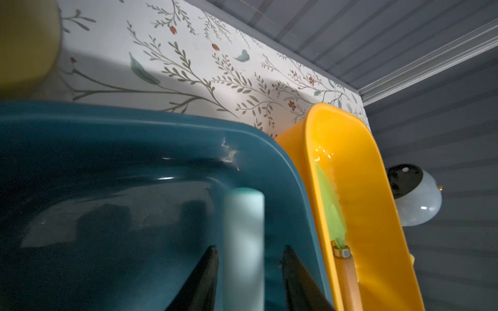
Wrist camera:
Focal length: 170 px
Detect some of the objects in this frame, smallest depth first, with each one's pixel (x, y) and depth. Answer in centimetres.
1. dark blue plastic bin: [103, 208], 10.0 cm
2. green brush with wooden handle: [345, 269], 18.6 cm
3. yellow plastic bin: [329, 136], 22.6 cm
4. white round lamp: [417, 195], 23.1 cm

